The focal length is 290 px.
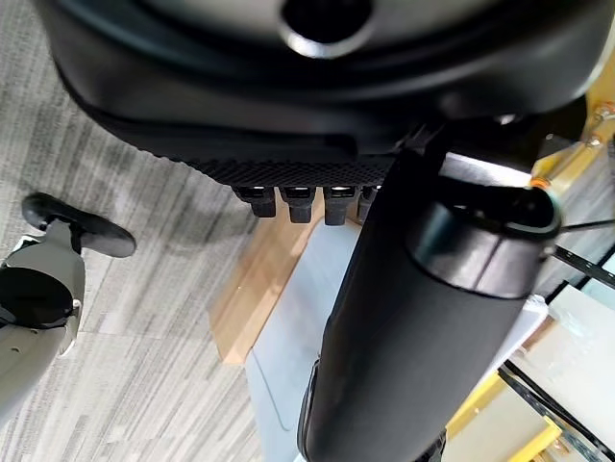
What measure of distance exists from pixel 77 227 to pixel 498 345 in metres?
0.66

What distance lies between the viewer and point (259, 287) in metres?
0.64

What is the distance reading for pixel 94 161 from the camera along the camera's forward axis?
1.660 feet

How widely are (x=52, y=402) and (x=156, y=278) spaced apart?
0.44 m

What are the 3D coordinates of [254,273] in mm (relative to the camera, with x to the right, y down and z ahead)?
(-159, 67, 669)

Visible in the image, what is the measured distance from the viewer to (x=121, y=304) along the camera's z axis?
2.182ft

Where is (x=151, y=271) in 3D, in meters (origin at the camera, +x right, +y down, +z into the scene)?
(-0.387, 0.061, 0.655)

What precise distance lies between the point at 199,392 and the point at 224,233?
55.3 centimetres

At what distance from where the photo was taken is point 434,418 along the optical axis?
0.08 meters

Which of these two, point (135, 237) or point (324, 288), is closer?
point (324, 288)

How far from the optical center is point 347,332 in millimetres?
76

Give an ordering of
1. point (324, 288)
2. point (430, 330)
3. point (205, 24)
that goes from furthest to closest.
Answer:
point (324, 288) > point (430, 330) > point (205, 24)

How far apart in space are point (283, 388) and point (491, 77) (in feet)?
1.86

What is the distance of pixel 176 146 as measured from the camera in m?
0.06

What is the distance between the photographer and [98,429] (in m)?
0.81

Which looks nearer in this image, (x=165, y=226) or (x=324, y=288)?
(x=324, y=288)

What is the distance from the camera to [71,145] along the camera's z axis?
0.48m

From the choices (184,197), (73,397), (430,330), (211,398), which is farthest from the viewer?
(211,398)

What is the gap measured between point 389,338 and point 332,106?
5.1 cm

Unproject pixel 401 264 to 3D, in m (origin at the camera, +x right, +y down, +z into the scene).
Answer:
(0.016, 0.004, 0.061)

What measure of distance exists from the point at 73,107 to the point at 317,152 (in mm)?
600

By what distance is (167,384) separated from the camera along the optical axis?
83.6 centimetres

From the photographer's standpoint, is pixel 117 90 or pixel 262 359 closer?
pixel 117 90
